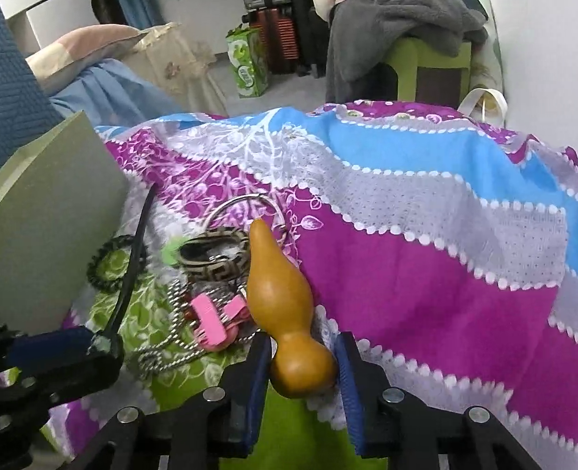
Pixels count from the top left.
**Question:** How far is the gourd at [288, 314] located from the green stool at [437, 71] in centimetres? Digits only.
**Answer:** 61.2

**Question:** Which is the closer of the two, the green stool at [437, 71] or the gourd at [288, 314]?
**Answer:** gourd

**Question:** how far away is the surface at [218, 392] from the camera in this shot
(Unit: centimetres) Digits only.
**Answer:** 7.2

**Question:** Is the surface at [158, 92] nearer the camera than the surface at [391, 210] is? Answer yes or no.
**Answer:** No

